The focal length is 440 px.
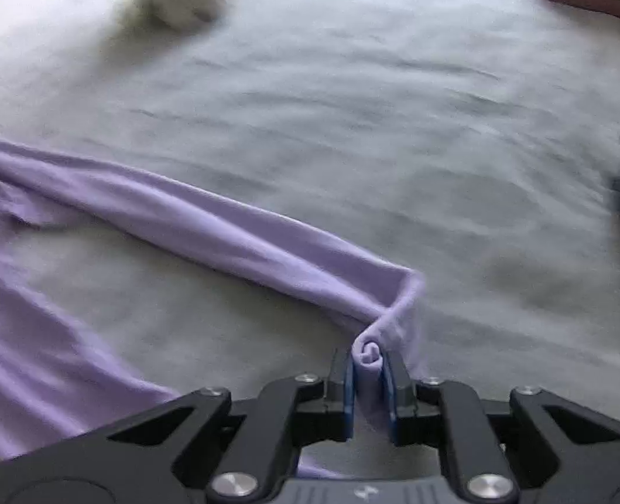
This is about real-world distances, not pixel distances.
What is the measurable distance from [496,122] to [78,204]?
33.1cm

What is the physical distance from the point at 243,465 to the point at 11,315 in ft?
0.75

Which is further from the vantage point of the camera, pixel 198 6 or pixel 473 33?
pixel 198 6

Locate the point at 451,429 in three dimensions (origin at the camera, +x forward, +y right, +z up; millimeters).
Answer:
(73, 25, -33)

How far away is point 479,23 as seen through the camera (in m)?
0.48

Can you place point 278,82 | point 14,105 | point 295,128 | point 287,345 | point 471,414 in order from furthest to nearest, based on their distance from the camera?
point 14,105, point 278,82, point 295,128, point 287,345, point 471,414

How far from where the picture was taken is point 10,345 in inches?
7.67

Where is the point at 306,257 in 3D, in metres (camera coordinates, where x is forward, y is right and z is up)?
(0.230, -0.002, -0.003)

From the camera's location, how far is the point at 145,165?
31.8 cm

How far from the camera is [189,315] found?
224mm

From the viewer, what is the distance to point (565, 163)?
28.3cm

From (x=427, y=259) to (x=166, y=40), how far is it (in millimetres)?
473

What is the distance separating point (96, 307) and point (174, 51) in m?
0.37

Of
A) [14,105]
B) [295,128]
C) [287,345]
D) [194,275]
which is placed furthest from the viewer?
[14,105]

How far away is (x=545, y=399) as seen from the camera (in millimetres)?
78

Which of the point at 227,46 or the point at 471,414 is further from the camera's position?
the point at 227,46

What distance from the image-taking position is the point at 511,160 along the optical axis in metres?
0.29

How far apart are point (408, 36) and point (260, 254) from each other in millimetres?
360

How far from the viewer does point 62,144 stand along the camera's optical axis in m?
0.36

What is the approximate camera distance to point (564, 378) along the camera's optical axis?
17.7cm

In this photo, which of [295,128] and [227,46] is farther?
[227,46]

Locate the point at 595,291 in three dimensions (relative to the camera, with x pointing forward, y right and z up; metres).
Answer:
(0.208, 0.160, -0.023)

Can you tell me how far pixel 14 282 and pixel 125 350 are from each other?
0.11 metres
